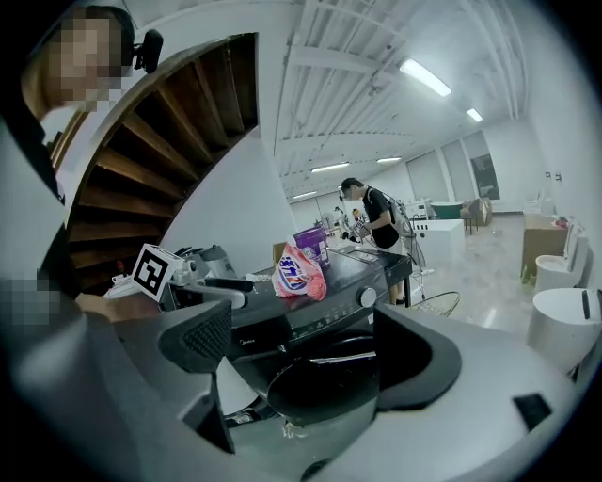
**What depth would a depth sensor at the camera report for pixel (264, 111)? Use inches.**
47.2 inches

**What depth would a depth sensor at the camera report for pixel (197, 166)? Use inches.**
52.3 inches

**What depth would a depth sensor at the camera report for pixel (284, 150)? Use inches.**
96.3 inches

